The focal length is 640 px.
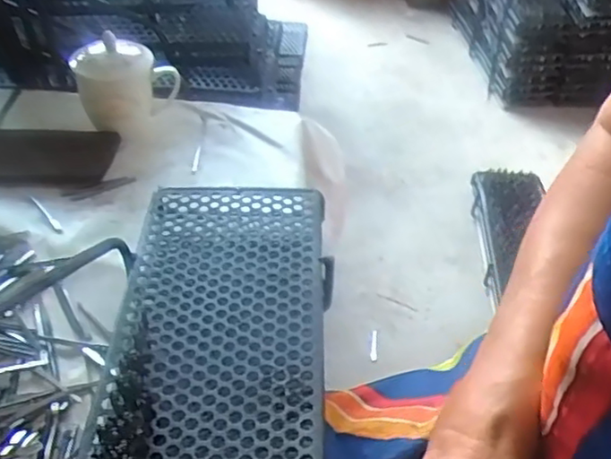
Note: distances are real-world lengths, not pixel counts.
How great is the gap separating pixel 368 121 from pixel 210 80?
95.6 centimetres

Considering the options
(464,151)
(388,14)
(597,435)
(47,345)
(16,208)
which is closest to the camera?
(597,435)

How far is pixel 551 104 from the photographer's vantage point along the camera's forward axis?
1868 mm

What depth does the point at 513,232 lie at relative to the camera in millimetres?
1343

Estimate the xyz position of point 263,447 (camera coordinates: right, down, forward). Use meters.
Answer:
(-0.025, 0.131, 0.387)

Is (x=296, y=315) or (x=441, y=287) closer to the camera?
(x=296, y=315)

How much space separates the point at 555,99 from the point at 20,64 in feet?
4.94

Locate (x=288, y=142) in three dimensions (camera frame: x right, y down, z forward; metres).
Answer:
(-0.019, -0.101, 0.744)

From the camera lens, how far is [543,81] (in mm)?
1848

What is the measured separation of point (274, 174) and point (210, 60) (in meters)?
0.25

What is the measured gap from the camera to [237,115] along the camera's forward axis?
78.7cm

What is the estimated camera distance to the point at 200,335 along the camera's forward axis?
1.480ft

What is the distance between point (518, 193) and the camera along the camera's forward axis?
1.42m

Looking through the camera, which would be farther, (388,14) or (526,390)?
(388,14)

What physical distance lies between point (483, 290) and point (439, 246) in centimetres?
15.0

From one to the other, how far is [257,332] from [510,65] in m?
1.59

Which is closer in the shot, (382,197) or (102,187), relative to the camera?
(102,187)

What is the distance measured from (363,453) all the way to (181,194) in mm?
265

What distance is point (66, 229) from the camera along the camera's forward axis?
0.63 meters

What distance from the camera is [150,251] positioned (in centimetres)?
51.3

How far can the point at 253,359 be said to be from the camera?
43.3 cm

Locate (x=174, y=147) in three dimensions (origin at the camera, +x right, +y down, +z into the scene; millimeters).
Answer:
(-152, -95, 748)

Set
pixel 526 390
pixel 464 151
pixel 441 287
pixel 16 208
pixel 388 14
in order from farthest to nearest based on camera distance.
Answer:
pixel 388 14 → pixel 464 151 → pixel 441 287 → pixel 16 208 → pixel 526 390
